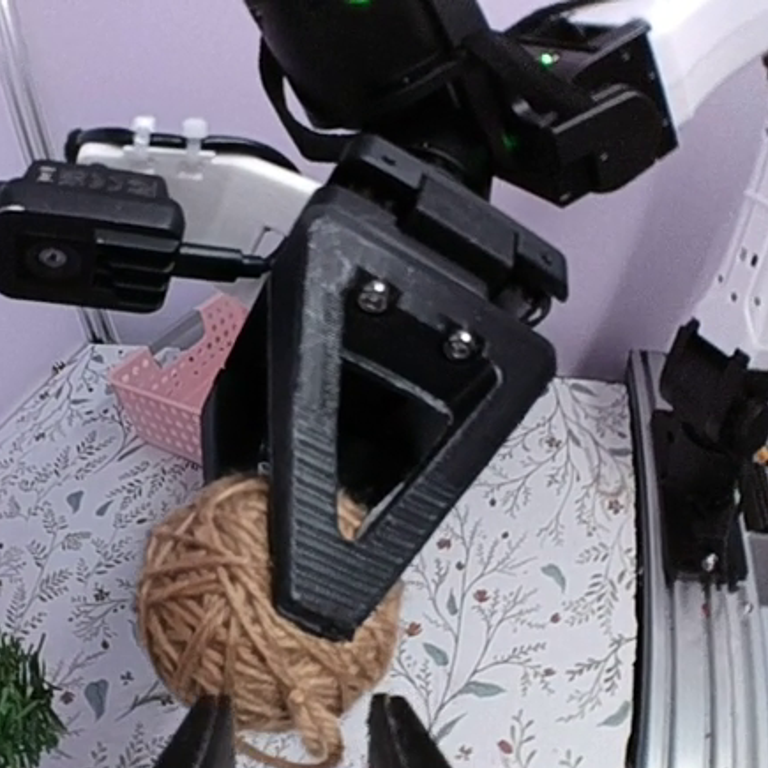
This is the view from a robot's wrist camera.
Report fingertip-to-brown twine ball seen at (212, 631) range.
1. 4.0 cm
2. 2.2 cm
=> 2
